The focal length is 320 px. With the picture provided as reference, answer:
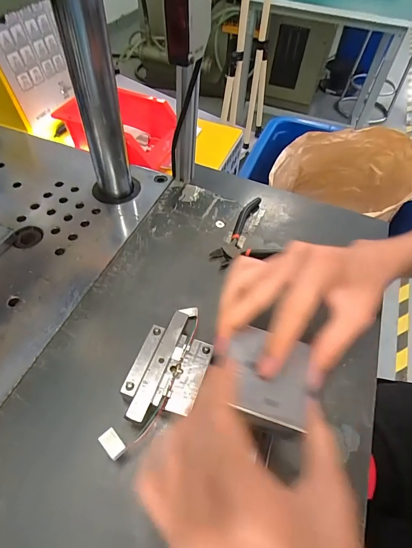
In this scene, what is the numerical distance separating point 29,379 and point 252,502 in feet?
0.750

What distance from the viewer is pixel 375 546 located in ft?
1.103

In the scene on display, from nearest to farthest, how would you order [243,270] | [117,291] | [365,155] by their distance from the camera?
[243,270] → [117,291] → [365,155]

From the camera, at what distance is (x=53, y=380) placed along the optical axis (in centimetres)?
28.4

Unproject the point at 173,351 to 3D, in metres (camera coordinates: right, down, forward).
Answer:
(-0.028, 0.067, 0.279)

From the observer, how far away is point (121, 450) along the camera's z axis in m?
0.232

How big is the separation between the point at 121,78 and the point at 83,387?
8.753ft

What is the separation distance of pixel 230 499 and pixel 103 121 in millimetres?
364

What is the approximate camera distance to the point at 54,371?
0.946ft

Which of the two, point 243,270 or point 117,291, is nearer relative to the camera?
point 243,270

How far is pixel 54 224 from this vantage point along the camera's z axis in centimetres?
39.7

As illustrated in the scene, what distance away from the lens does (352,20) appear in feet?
4.966

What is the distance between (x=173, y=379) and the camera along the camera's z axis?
26.8 centimetres

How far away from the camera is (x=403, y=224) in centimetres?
72.0

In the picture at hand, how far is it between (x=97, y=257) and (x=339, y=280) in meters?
0.257

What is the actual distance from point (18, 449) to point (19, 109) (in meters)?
0.516

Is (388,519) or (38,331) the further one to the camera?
(388,519)

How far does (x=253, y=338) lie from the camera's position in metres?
0.236

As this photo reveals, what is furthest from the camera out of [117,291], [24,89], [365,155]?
[365,155]

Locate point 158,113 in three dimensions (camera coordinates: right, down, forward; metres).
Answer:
(-0.082, -0.274, 0.554)

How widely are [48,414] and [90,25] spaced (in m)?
0.336

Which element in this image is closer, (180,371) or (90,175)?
(180,371)

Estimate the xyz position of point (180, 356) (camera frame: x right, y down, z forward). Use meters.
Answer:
(-0.022, 0.071, 0.278)
